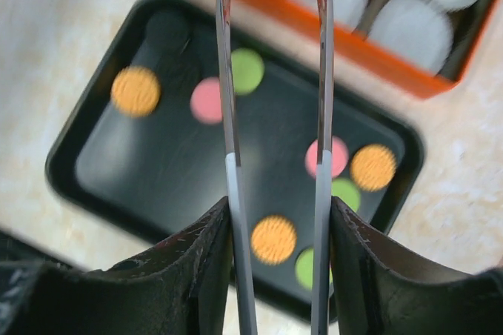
Q1. If one arm comes in from the left edge of the photo and another from the right, which arm is farther from the orange cookie at pixel [135, 84], left or right?
A1. right

Q2. Right or left: which direction should I push the orange cookie at pixel [135, 84] to widen its gap from the photo's centre line?
A2. left

